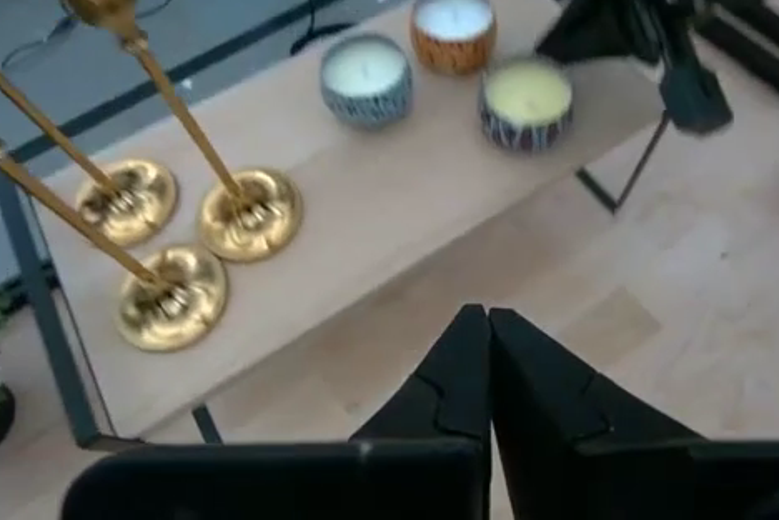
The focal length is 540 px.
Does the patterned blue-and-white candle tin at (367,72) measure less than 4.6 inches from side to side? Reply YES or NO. YES
